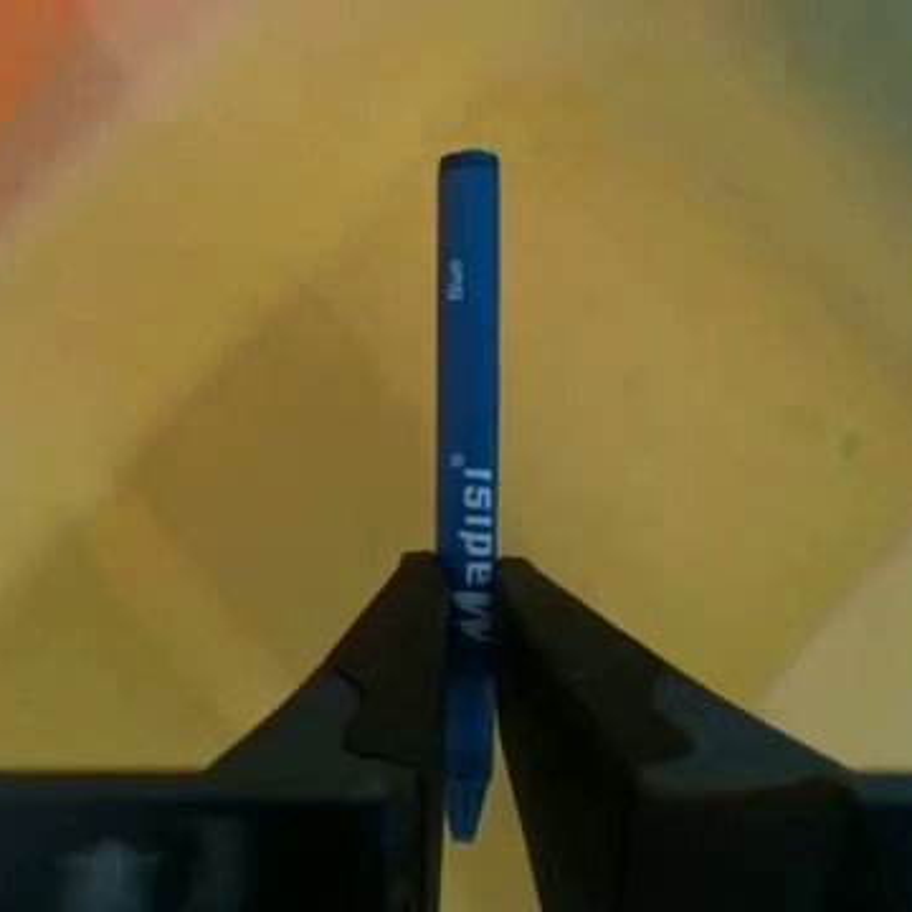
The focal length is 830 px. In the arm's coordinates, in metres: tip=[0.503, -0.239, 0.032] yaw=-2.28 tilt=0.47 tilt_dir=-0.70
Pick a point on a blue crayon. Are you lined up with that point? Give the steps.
Blue crayon: pixel (462, 457)
Where the gripper would land: (456, 594)
Offset right in the image ≈ -0.001 m
Offset up in the image ≈ 0.016 m
Image right, in the arm's axes = (cos(yaw), sin(yaw)) = (cos(-2.28), sin(-2.28)) = (-0.651, -0.759)
Image up, in the arm's axes = (-sin(yaw), cos(yaw)) = (0.759, -0.651)
Move = offset right · image right + offset up · image up = -0.001 · (-0.651, -0.759) + 0.016 · (0.759, -0.651) = (0.013, -0.010) m
Goal = tip + move = (0.503, -0.239) + (0.013, -0.010) = (0.516, -0.249) m
Length of the move = √(0.013² + (-0.010)²) = 0.016 m
Lined up (within 0.02 m)? 0.016 < 0.02, so yes
